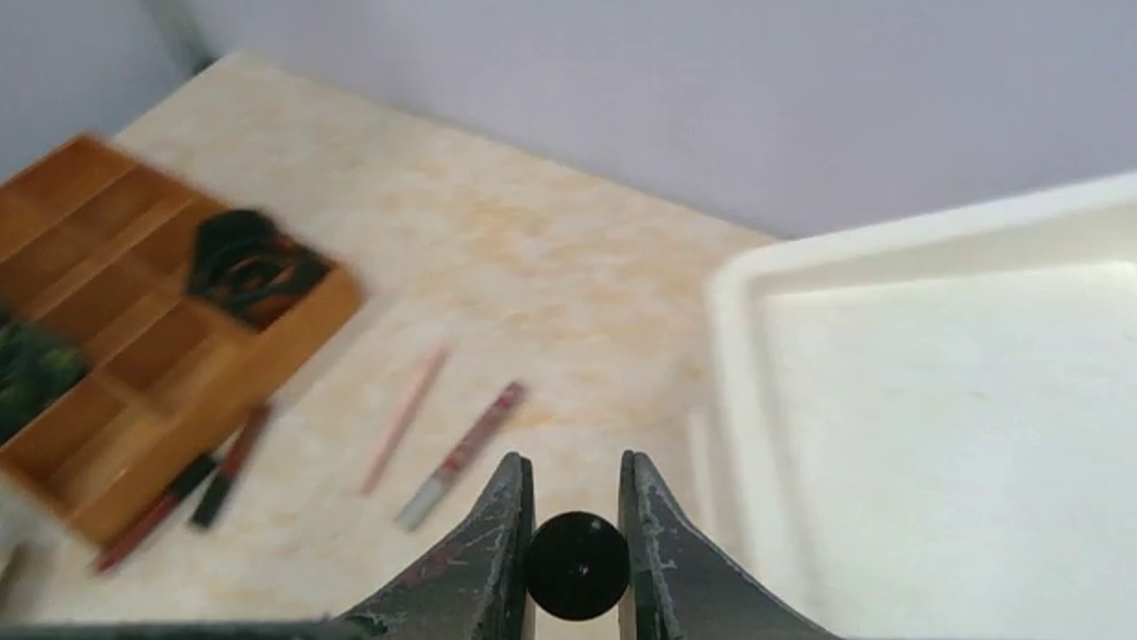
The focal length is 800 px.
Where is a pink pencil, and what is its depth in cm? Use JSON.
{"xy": [420, 385], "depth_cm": 60.1}
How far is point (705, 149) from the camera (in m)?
0.65
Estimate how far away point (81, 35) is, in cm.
80.5
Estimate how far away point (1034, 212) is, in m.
0.30
